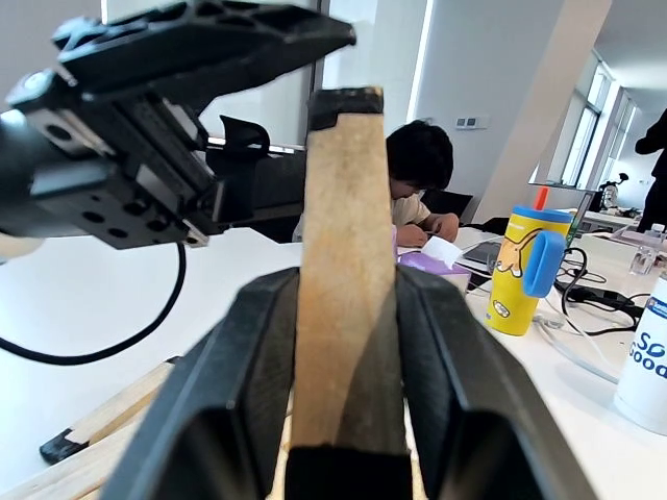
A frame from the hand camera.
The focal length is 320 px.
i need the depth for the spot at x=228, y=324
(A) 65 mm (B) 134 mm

A

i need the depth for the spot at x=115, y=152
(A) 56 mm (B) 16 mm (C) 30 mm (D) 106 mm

D

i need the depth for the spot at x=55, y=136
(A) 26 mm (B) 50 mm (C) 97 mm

C

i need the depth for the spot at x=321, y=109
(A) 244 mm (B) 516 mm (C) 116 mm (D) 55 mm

C

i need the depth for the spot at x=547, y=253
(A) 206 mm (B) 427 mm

B

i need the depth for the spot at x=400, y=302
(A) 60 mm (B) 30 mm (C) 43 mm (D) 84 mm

D

